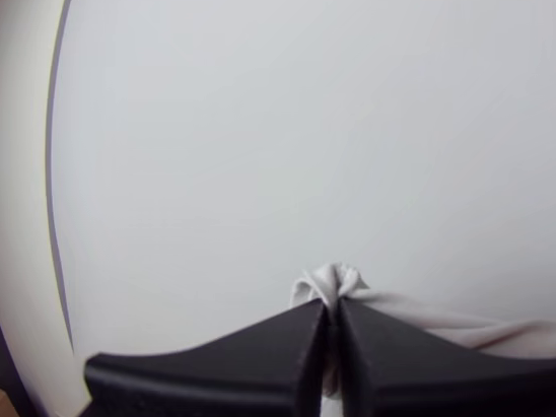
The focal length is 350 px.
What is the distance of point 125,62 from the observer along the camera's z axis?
498mm

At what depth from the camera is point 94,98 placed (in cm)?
53.5

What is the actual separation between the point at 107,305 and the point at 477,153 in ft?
2.198

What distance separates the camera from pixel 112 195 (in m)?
0.549

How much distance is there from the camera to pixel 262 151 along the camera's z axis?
437mm

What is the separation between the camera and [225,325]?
50.7 centimetres

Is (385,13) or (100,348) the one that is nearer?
(385,13)

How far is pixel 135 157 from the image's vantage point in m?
0.516

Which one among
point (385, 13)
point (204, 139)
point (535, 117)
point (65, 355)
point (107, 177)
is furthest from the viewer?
point (65, 355)

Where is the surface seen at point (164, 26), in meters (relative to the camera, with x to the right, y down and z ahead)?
(-0.180, -0.271, 0.461)

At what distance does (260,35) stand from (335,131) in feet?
0.531

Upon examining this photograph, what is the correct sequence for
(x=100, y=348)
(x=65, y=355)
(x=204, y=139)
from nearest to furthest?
(x=204, y=139) → (x=100, y=348) → (x=65, y=355)

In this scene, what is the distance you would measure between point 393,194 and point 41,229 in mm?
739

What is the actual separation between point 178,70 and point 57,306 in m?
0.630

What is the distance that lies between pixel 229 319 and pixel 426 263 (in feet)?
0.956

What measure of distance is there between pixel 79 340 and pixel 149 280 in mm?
355

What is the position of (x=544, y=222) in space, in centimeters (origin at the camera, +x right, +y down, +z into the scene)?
(31.1, 1.6, 32.7)

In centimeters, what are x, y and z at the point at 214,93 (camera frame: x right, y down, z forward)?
(-8.8, -15.2, 44.8)

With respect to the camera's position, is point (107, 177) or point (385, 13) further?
point (107, 177)

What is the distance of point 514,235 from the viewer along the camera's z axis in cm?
34.4

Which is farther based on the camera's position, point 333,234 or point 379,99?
point 333,234

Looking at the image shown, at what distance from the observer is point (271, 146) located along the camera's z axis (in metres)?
0.432

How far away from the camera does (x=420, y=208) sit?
1.248 ft
